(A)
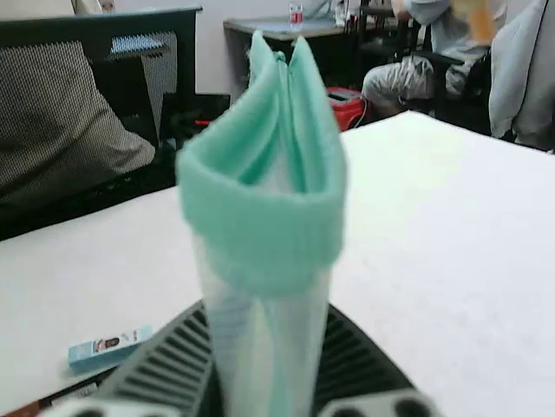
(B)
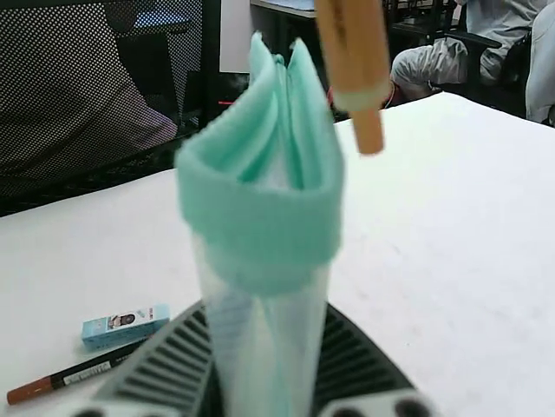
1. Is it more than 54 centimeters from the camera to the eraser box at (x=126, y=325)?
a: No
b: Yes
a
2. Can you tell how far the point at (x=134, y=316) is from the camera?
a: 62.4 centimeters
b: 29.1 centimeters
b
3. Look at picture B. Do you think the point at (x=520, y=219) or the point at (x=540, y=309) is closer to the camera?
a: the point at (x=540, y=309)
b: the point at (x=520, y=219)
a
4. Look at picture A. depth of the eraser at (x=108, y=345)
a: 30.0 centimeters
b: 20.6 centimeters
a
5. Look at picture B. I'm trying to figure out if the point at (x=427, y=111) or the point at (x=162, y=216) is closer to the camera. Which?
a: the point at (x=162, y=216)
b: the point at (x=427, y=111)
a
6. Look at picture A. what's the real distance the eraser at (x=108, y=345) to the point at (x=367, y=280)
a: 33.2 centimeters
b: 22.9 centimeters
b
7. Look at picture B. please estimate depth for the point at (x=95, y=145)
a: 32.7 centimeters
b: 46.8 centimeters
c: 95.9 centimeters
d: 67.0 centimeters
d
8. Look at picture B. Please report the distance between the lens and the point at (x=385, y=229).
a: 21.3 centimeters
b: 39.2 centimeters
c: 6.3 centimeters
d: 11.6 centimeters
b
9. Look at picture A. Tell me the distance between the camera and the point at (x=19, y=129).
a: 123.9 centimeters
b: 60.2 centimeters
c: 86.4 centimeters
b
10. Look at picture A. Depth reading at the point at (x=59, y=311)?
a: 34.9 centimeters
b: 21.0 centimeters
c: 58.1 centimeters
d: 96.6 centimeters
a
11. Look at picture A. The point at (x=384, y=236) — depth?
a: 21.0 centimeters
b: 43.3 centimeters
b
